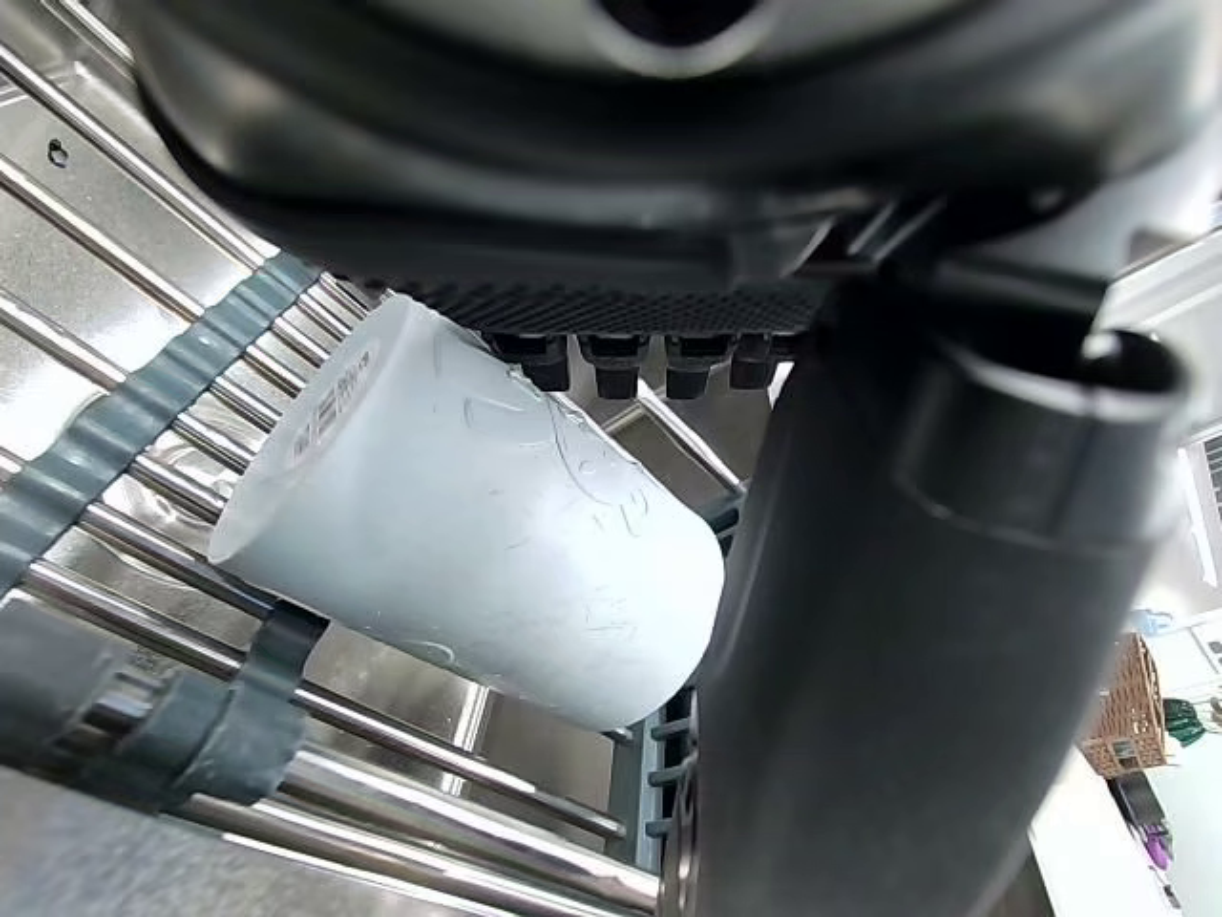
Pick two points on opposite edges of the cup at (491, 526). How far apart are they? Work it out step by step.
Physical span ≈ 6.7 cm
Endpoints: (421, 658), (561, 398)
Span in the image = sqrt((561 - 421)^2 + (658 - 398)^2) = 295 px
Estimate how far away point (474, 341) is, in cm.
11.8
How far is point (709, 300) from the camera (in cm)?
6.3
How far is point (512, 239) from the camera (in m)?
0.051
